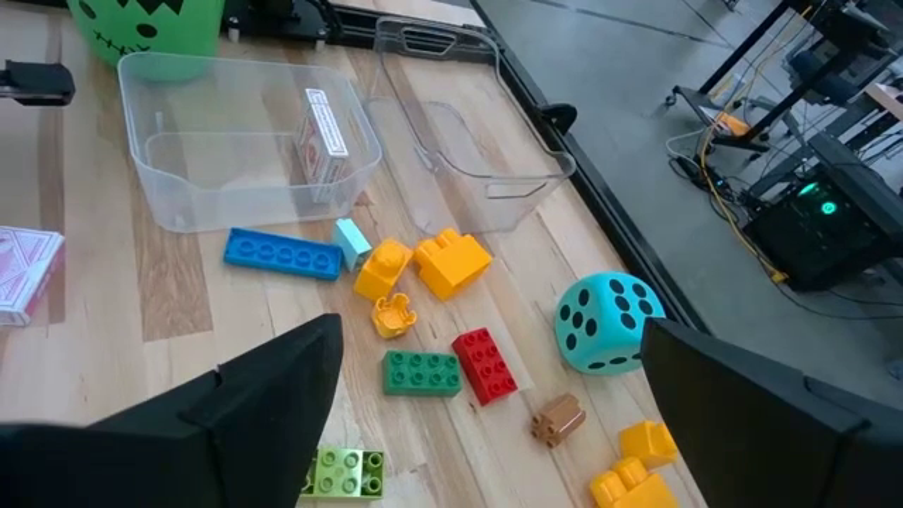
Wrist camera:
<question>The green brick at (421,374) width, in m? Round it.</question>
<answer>It's about 0.03 m across.</answer>
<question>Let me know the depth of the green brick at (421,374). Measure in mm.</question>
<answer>That's 385 mm.</answer>
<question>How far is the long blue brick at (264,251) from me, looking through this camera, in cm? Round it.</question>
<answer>About 40 cm from the camera.</answer>
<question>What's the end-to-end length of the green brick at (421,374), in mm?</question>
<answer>Somewhere around 66 mm.</answer>
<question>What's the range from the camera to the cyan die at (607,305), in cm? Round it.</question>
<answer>It's about 43 cm away.</answer>
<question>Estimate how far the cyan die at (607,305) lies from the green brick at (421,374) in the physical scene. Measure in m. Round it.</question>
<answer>About 0.19 m apart.</answer>
